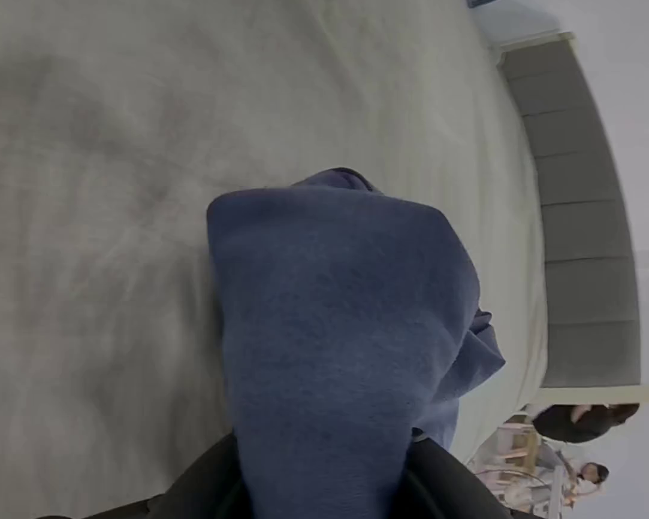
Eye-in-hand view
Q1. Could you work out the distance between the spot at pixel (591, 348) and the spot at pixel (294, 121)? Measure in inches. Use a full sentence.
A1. Measured point to point, the spot at pixel (591, 348) and the spot at pixel (294, 121) are 35.2 inches apart.

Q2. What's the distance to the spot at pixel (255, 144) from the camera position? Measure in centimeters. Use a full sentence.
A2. The spot at pixel (255, 144) is at a depth of 11.3 centimeters.

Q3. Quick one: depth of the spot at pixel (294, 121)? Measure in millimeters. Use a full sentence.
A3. From where the picture was taken, the spot at pixel (294, 121) is about 130 millimeters away.

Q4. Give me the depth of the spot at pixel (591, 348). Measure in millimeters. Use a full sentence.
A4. The distance from the camera to the spot at pixel (591, 348) is 654 millimeters.

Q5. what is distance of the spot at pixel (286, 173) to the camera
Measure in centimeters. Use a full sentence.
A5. The camera sees the spot at pixel (286, 173) at a depth of 12.6 centimeters.

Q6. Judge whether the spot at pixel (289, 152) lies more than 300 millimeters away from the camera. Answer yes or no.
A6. No.

